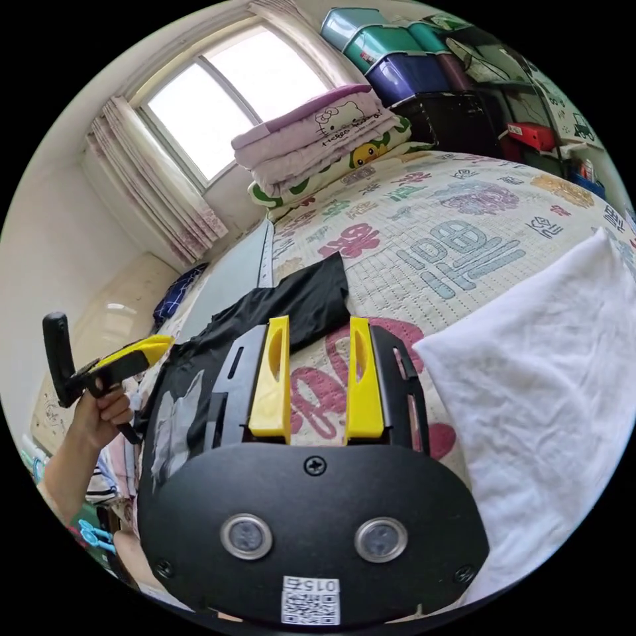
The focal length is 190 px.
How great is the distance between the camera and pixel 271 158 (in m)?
0.696

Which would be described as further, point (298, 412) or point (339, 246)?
point (339, 246)

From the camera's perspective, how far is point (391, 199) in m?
0.400

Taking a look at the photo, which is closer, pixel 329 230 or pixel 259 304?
pixel 259 304

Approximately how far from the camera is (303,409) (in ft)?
0.658

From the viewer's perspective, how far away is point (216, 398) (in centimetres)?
7.0

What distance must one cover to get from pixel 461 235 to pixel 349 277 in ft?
0.645

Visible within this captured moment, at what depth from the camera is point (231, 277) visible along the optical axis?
0.658 m

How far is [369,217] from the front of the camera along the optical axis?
0.393 m

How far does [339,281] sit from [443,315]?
0.171 metres

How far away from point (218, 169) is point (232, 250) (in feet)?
3.450

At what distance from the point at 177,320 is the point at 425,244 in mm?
1111

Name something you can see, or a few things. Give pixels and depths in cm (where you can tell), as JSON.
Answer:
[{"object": "patterned quilt", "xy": [464, 218], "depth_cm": 23.3}, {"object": "white garment", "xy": [550, 391]}]

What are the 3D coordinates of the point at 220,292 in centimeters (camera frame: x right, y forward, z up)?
(-34.2, 61.8, 10.7)

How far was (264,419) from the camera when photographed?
6.3cm

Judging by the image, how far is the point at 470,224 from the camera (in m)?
0.219

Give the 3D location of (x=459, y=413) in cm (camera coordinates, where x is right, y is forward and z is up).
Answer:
(9.5, 9.3, -6.0)

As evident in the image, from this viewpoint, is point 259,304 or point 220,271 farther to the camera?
point 220,271
